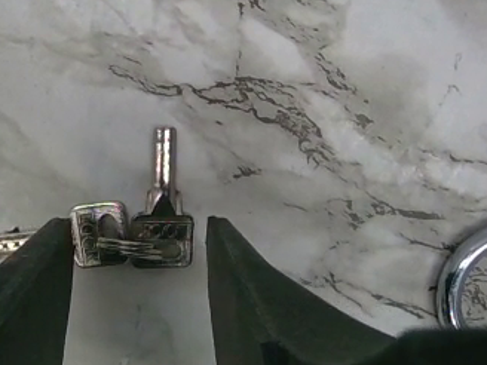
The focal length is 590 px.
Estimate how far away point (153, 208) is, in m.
0.167
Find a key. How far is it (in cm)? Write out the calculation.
Position in the image: (164, 227)
Edge pixels: (161, 128), (161, 267)
Size in the image = 267 - 128 = 139 px
Real size ≈ 4.0 cm
Depth = focal length · real size / size in the image = 590 · 4.0 / 139 = 17.0 cm
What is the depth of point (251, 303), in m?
0.090
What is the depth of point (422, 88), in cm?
16.4
